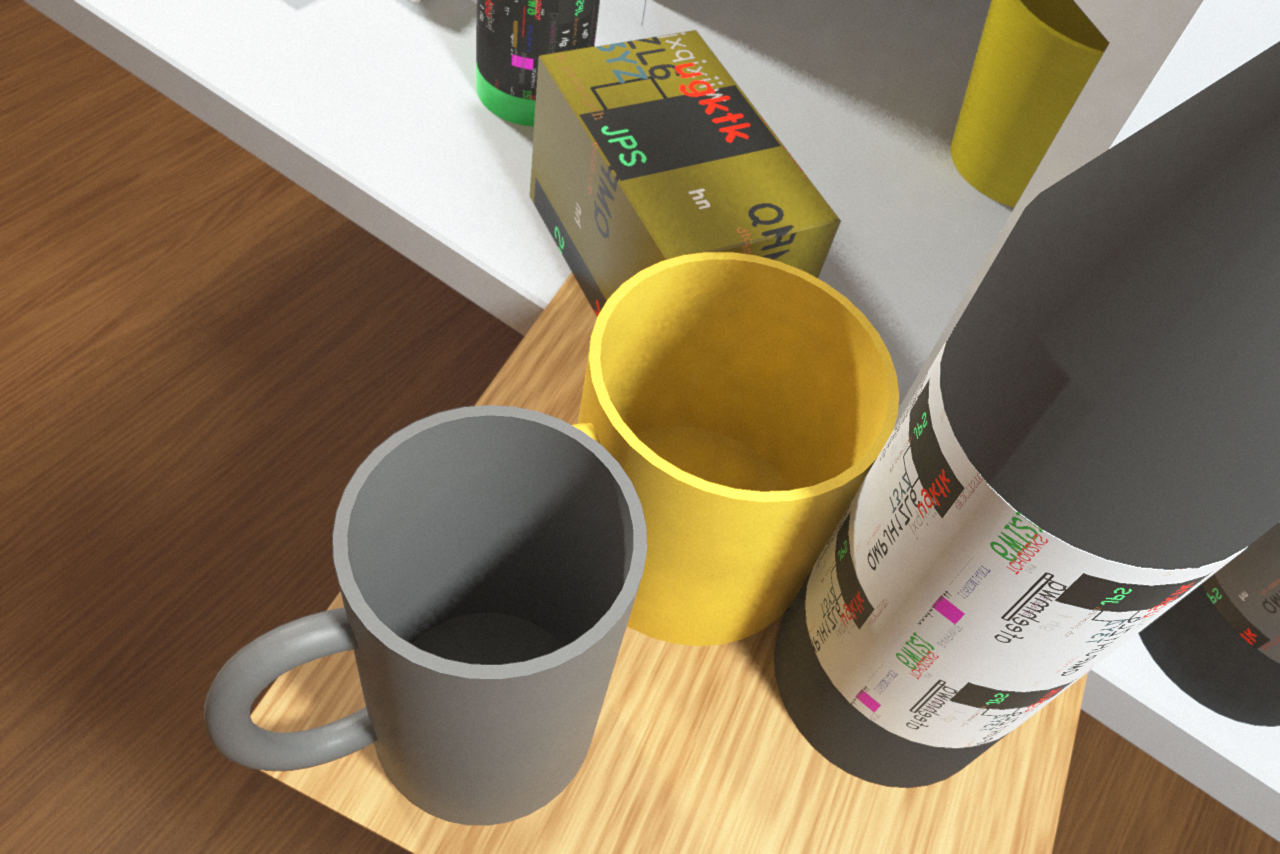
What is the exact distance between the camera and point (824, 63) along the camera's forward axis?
1.696 feet

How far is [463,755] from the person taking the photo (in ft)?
0.825

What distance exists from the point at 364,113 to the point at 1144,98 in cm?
34.8

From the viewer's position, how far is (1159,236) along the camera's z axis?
0.171 metres

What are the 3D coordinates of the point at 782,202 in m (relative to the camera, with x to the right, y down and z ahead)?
(0.051, -0.080, 0.368)

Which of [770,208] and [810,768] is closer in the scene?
[810,768]

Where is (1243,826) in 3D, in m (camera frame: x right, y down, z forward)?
(0.657, 0.435, 1.131)

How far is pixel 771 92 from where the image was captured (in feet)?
1.632

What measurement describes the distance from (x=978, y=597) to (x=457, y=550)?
14.5 cm

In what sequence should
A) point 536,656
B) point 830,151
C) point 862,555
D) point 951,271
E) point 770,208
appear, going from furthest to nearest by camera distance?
point 830,151
point 951,271
point 770,208
point 536,656
point 862,555

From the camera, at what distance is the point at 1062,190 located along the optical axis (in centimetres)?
19.7

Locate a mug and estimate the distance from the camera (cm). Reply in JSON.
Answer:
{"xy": [468, 585], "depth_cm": 32.0}

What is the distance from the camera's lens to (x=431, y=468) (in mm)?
258

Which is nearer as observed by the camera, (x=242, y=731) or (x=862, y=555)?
(x=242, y=731)

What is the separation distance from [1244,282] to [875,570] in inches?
4.74

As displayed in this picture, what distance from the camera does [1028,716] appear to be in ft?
0.943

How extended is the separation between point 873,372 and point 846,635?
0.079 m

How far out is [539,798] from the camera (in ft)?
0.979
